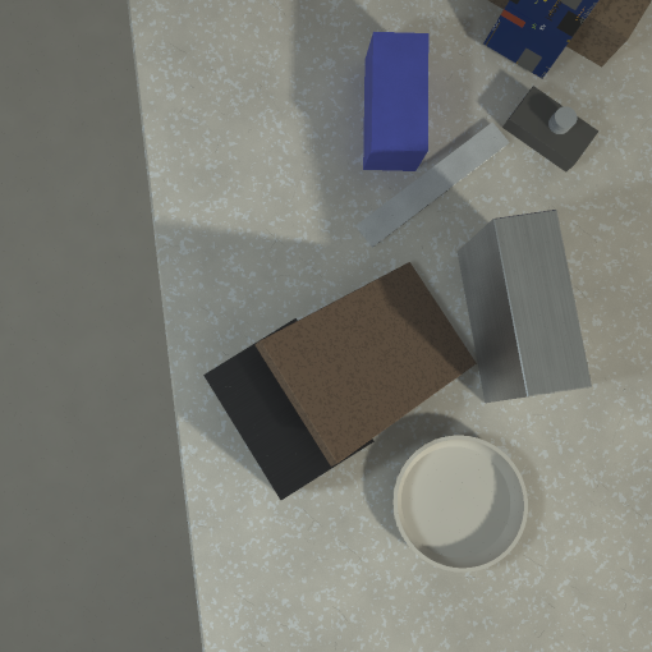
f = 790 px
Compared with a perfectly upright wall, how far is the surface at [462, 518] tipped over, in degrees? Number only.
90
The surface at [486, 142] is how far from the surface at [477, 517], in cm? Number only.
29.2
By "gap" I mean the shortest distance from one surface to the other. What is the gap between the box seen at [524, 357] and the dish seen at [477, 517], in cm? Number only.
2.9
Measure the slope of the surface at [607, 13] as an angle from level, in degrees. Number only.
0
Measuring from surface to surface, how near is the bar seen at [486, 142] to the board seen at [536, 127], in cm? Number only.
0.5
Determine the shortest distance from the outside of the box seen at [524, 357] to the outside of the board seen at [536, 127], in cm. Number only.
7.4
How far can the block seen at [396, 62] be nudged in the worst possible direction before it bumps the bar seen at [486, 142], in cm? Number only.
0.6
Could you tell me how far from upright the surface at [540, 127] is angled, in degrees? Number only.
90
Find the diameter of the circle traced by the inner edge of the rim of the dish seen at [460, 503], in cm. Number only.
9.3
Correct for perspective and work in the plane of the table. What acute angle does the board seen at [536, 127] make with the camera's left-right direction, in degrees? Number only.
36
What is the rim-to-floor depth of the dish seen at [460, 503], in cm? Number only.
1.4
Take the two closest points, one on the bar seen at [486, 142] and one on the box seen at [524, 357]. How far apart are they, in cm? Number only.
4.3
